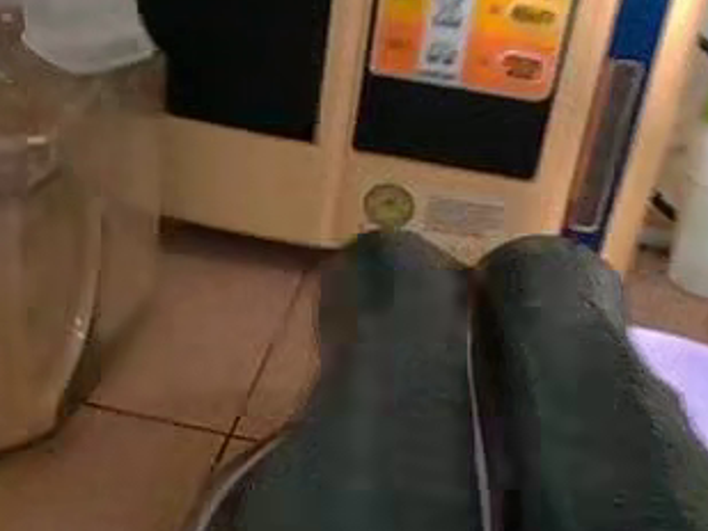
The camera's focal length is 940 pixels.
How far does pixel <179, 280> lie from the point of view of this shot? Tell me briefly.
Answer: Close to 15 inches.
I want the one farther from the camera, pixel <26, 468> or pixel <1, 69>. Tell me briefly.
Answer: Pixel <26, 468> is the more distant one.
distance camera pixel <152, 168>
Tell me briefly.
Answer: Estimated at 12 inches.
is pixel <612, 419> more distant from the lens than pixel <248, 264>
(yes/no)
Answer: no
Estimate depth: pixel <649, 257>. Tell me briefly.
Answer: Pixel <649, 257> sits about 18 inches away.
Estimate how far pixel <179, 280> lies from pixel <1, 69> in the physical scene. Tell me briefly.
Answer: 6 inches
